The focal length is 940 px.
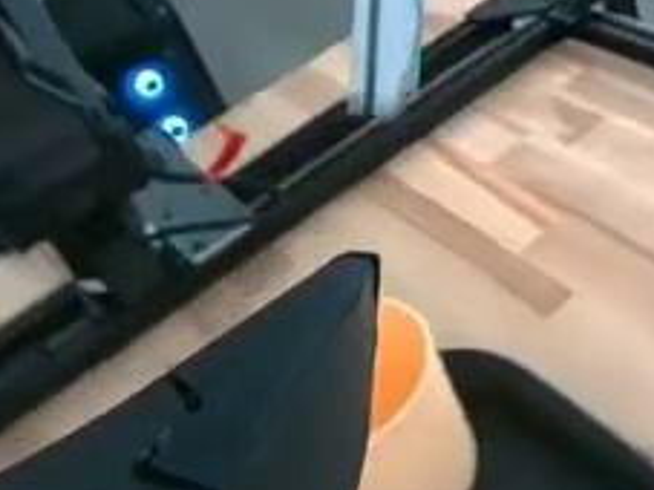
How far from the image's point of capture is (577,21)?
26.95 inches

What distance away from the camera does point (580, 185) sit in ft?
1.88

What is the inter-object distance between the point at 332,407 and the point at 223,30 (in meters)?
2.89

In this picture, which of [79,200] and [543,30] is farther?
[543,30]

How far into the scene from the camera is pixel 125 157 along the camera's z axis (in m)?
0.57

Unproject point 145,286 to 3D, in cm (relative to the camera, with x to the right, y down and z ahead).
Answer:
(-11.0, 2.4, 62.1)

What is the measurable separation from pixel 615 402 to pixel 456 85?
306mm

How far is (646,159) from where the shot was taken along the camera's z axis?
56.7 cm

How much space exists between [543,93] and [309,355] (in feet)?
2.01

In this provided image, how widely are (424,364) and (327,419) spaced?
313mm

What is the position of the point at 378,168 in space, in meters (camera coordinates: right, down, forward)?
(0.038, -0.055, 0.670)

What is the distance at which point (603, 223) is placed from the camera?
1.780 feet

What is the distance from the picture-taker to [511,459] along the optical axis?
0.45 meters

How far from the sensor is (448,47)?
721 mm

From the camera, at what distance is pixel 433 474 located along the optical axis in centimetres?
40.8

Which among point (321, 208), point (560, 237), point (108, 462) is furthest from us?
point (321, 208)

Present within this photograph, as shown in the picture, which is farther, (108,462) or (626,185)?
(626,185)

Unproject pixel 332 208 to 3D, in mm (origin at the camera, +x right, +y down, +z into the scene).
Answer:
(6, -26, 658)

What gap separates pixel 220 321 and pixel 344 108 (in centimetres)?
19.6

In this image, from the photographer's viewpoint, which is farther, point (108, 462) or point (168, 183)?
point (168, 183)

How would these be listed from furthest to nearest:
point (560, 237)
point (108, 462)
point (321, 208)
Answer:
point (321, 208) > point (560, 237) > point (108, 462)

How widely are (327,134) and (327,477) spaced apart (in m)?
0.61

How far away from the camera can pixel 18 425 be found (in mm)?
614
